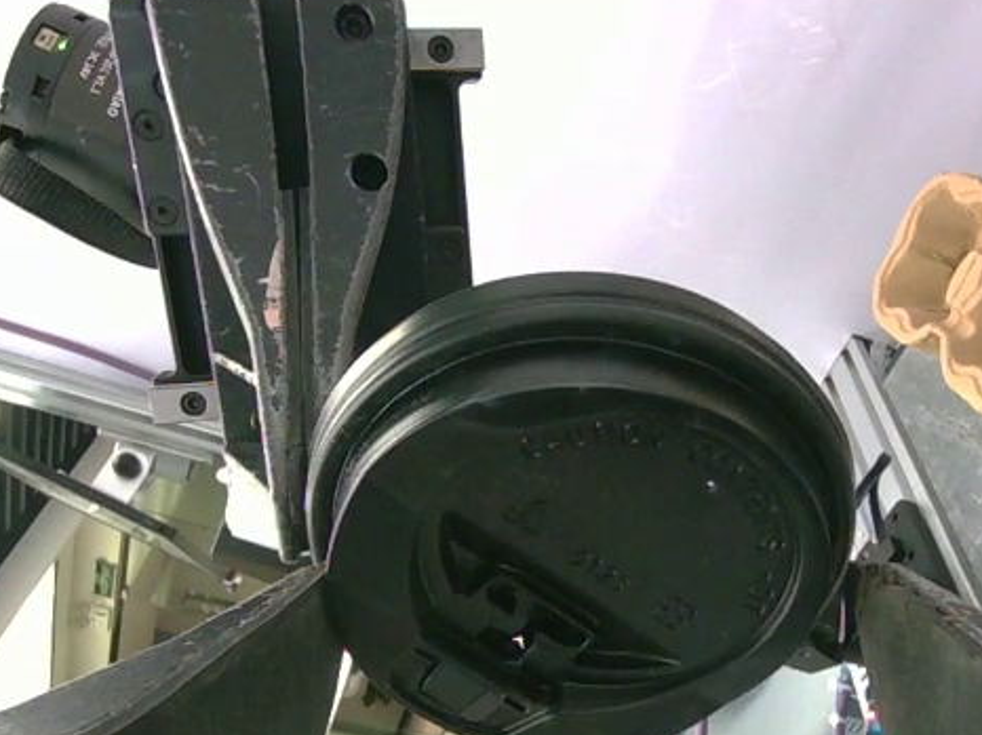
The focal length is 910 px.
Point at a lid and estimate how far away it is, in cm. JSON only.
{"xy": [574, 508], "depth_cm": 13.2}
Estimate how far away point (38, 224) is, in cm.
72.0
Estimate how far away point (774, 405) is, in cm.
12.9
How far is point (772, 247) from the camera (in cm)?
75.7
